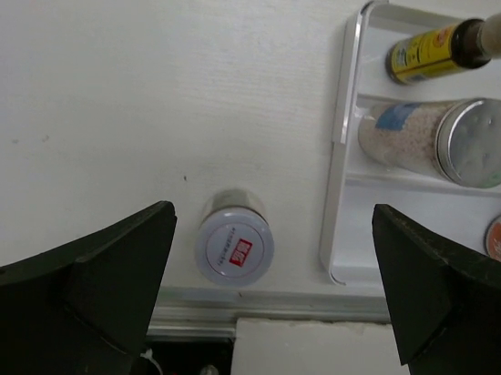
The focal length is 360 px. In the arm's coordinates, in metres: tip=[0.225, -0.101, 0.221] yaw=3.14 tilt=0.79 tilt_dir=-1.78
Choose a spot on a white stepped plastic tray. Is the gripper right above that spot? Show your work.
White stepped plastic tray: at (332, 222)
Spot straight below the gripper: (237, 163)
Gap right in the picture ~ 0.088 m
Gap up in the picture ~ -0.056 m
Picture right, in the arm's axes = (cos(yaw), sin(yaw)) = (cos(3.14), sin(3.14)) = (-1.000, 0.002)
Picture up, in the arm's axes = (-sin(yaw), cos(yaw)) = (-0.002, -1.000)
Move = gap right * picture right + gap up * picture up = 0.088 * (-1.000, 0.002) + (-0.056) * (-0.002, -1.000) = (-0.088, 0.056) m
New position = tip + move = (0.225, -0.101) + (-0.088, 0.056) = (0.137, -0.045) m
Length of the move = sqrt((-0.088)**2 + 0.056**2) = 0.104 m
Lined up (within 0.02 m)? 0.104 >= 0.02, so no
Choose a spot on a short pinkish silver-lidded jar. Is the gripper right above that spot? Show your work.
Short pinkish silver-lidded jar: at (234, 247)
Spot straight below the gripper: (237, 163)
Gap right in the picture ~ -0.010 m
Gap up in the picture ~ -0.055 m
Picture right, in the arm's axes = (cos(yaw), sin(yaw)) = (cos(3.14), sin(3.14)) = (-1.000, 0.002)
Picture up, in the arm's axes = (-sin(yaw), cos(yaw)) = (-0.002, -1.000)
Move = gap right * picture right + gap up * picture up = -0.010 * (-1.000, 0.002) + (-0.055) * (-0.002, -1.000) = (0.010, 0.055) m
New position = tip + move = (0.225, -0.101) + (0.010, 0.055) = (0.235, -0.046) m
Length of the move = sqrt(0.010**2 + 0.055**2) = 0.056 m
Lined up (within 0.02 m)? 0.056 >= 0.02, so no
